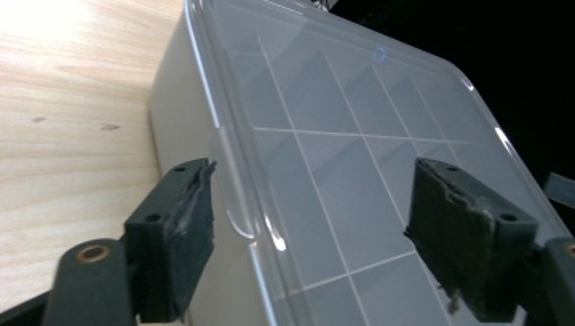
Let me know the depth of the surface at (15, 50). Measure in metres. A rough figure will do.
0.18 m
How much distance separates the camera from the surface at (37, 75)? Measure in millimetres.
177 mm
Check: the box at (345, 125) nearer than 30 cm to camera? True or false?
true
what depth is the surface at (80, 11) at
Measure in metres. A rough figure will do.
0.21 m
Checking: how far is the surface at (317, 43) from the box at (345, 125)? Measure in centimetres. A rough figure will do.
6 cm
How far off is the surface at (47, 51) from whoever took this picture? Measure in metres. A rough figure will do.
0.19 m
